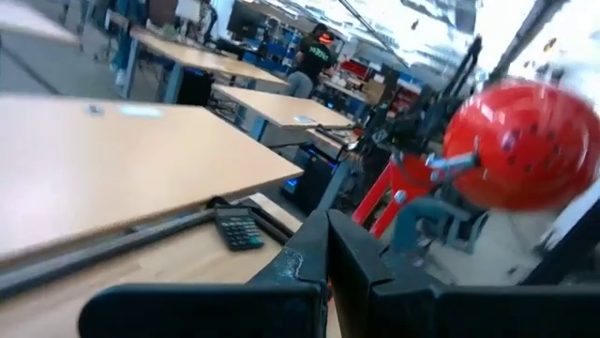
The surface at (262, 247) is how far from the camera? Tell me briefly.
0.89 metres, roughly.
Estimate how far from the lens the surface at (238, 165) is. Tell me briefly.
About 1.30 metres from the camera.
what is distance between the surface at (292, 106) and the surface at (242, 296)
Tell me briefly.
~3.01 metres
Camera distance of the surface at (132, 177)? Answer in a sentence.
I'd estimate 0.89 metres.
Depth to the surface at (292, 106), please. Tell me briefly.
Around 2.98 metres.
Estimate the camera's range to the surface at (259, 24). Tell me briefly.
4.61 metres from the camera.
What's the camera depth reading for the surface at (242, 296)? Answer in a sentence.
It's 0.03 metres away.
